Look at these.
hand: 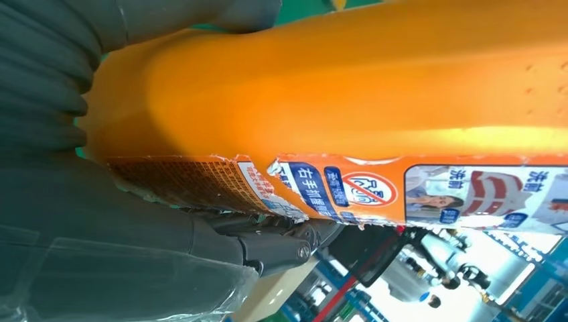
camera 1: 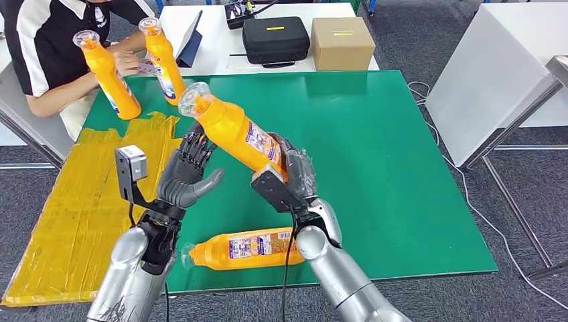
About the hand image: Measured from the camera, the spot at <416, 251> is 2.76 m away.
